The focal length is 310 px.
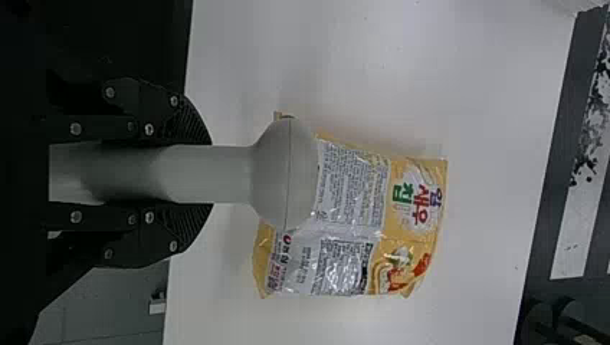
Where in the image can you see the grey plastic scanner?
[284, 177]

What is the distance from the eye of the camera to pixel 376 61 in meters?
0.38

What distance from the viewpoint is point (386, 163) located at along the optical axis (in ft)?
1.08

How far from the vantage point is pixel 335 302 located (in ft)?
1.30

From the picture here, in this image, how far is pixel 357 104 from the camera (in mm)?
373

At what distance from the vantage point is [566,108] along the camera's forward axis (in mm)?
1828

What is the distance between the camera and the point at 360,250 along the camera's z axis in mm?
321

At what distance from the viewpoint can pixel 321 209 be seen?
295 millimetres

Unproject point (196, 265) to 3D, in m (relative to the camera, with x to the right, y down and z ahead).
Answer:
(-0.116, 0.096, 0.317)

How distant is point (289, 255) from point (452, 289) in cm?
32.4

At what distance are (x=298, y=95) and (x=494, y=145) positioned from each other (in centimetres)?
33.0

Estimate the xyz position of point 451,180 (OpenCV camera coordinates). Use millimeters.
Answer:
(204, 13, 451)

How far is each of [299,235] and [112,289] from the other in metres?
0.94

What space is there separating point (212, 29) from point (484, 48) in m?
0.38

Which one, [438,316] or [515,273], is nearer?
[438,316]

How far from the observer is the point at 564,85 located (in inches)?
70.67

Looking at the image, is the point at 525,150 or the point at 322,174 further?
the point at 525,150
